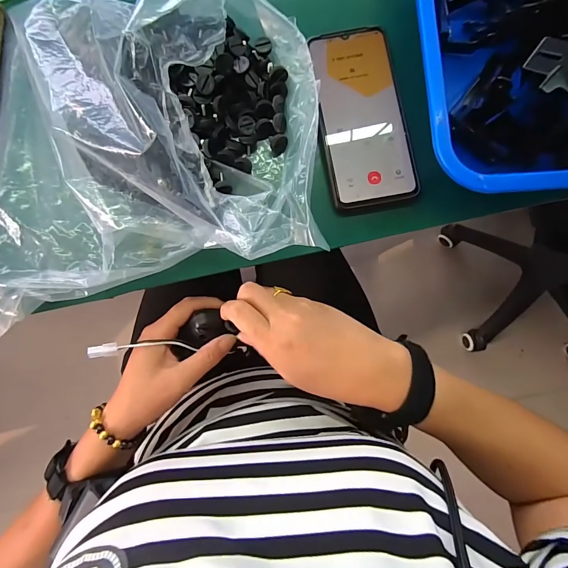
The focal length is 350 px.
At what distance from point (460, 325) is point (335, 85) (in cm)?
98.1

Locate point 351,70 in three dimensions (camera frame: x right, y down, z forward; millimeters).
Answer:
(61, -195, 306)

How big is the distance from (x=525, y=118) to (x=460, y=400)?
0.829 ft

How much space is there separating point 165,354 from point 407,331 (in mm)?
932

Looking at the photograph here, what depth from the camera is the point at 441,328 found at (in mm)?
1123

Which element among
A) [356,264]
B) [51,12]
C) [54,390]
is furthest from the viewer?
[54,390]

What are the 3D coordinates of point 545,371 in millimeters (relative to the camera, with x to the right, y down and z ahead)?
(768, 249, 1157)

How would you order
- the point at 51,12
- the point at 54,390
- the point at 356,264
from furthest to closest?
1. the point at 54,390
2. the point at 356,264
3. the point at 51,12

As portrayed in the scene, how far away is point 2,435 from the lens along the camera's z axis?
1101 millimetres

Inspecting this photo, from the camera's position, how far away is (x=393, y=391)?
28.4cm

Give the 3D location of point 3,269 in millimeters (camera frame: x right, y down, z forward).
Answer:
(-230, -12, 264)

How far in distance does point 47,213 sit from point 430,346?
3.554 ft

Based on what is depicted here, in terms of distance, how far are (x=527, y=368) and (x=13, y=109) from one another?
134.8 centimetres

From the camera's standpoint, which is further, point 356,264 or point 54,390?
point 54,390

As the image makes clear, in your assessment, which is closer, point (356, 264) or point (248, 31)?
point (248, 31)

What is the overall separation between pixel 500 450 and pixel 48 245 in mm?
400

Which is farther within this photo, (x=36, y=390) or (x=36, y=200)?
(x=36, y=390)

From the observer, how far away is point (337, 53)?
0.305 metres

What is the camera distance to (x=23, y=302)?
0.282 m

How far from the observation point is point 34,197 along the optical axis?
0.278 metres

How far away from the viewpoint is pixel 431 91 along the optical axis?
0.276 m

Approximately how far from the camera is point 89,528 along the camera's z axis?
226 millimetres

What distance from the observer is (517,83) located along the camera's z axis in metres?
0.316
